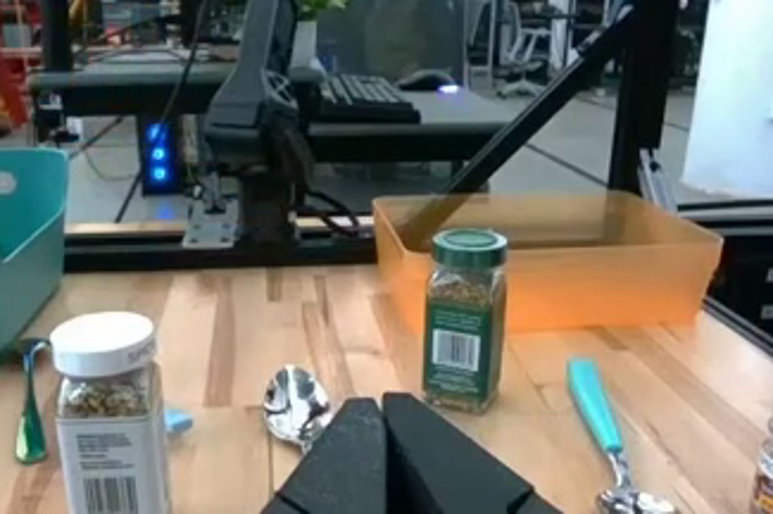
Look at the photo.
<question>To move the view from the teal handle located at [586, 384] over to the spice jar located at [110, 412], should the camera pan left or right?</question>
<answer>left</answer>
<question>Reading the image from left to right, which do you come to first, the spice jar or the teal handle?</question>
<answer>the spice jar</answer>
